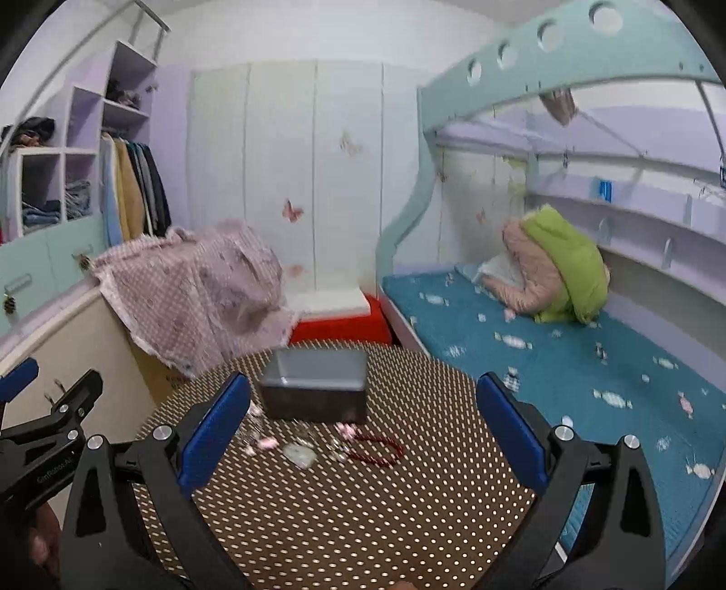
d(the spot at (506, 238), the dark box at (315, 386)): 1.43m
distance the spot at (274, 91) to the spot at (208, 231): 0.88m
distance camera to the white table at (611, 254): not in the image
